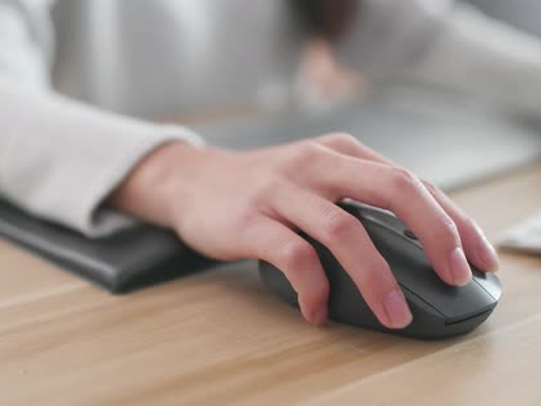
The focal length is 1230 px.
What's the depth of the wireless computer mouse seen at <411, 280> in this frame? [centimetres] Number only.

49.4

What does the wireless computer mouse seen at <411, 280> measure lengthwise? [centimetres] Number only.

9.5

